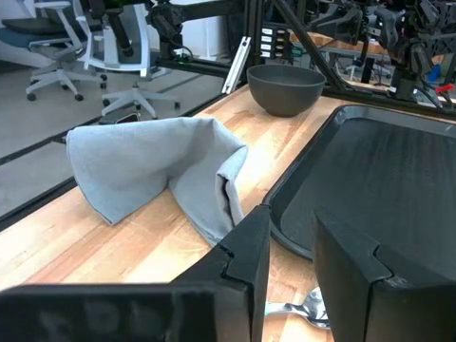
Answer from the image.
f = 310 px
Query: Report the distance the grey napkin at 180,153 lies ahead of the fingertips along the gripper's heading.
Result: Roughly 211mm.
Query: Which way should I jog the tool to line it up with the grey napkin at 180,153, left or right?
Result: Left.
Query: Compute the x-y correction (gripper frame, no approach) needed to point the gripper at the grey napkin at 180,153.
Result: Left: 102mm, down: 41mm.
